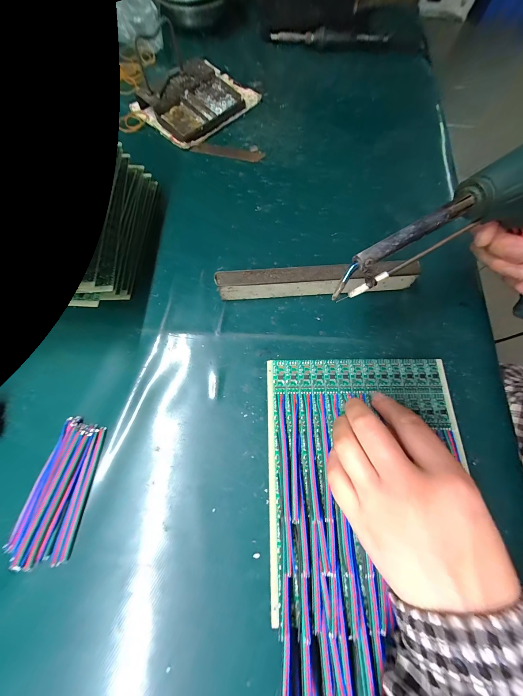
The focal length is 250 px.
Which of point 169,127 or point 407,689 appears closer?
point 407,689

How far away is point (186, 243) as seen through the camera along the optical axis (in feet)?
0.95

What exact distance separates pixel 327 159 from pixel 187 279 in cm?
25.4

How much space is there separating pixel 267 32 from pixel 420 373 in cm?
56.9

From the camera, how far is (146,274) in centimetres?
27.1

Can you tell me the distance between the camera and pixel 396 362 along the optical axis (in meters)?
0.23

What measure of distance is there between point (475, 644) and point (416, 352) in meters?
0.19

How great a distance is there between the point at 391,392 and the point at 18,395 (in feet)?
1.13

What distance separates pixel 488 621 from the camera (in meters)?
0.12

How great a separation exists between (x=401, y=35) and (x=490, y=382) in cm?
54.4

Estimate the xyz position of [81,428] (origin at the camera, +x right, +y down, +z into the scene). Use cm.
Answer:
(-15.6, 7.0, 21.4)

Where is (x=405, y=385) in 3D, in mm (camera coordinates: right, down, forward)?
(133, 35, 228)

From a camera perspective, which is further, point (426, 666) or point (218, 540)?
point (218, 540)

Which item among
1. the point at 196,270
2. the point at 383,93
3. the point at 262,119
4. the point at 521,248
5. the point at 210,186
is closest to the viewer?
the point at 521,248

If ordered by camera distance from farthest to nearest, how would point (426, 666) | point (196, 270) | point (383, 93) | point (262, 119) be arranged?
point (383, 93) > point (262, 119) > point (196, 270) > point (426, 666)

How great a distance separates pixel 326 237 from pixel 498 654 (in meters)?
0.33

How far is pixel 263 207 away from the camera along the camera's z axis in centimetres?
30.4

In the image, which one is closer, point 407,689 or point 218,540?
point 407,689

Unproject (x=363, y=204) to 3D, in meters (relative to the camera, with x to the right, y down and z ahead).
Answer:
(0.129, -0.182, 0.312)

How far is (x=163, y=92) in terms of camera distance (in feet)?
1.07

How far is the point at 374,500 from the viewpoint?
0.15 m

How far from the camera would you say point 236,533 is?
0.640ft

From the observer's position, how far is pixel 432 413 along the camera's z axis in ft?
0.72
